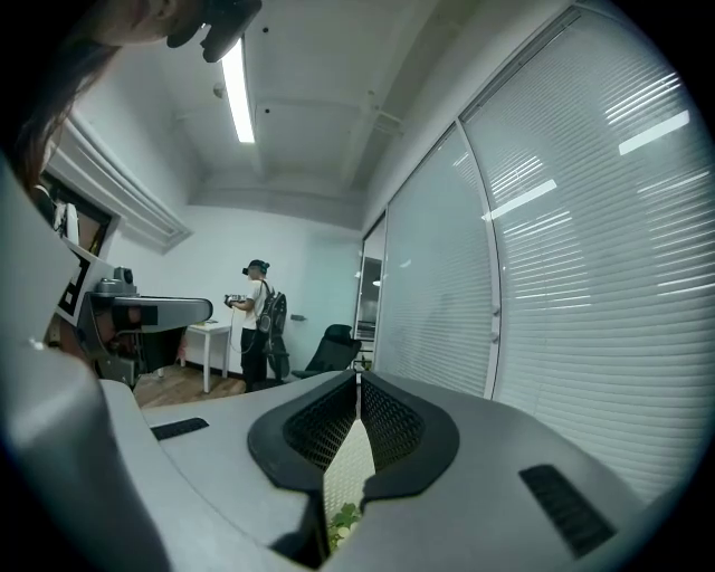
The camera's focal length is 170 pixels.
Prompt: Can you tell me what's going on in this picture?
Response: A wide-angle view past a grey and black gripper shows a white room with blinds behind glass panels, where someone wearing a headset and a backpack stands near a white table and a dark chair.

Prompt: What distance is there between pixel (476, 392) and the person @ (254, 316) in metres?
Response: 1.84 m

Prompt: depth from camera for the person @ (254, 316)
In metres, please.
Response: 1.54 m

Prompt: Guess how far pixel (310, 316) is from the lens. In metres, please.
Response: 2.23 m

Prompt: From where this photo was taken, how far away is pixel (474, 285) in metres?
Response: 0.63 m

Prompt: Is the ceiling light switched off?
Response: No, it's lit.

